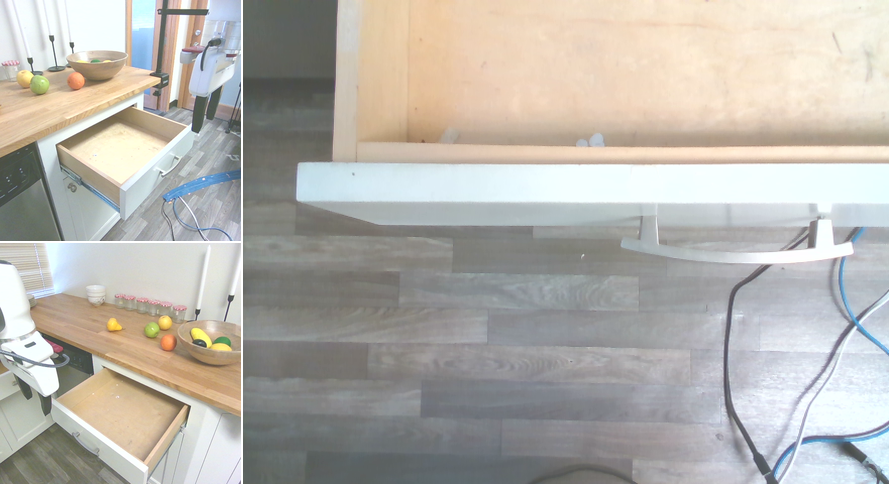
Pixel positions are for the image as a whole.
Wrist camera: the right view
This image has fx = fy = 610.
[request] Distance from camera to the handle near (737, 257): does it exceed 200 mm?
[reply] yes
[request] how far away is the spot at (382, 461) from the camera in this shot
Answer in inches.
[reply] 43.6 in
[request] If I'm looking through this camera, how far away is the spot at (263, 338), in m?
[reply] 1.136 m
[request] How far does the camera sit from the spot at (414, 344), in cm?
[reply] 111.6 cm
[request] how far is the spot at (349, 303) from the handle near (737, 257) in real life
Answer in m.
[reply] 0.924 m
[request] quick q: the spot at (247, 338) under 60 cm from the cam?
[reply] no
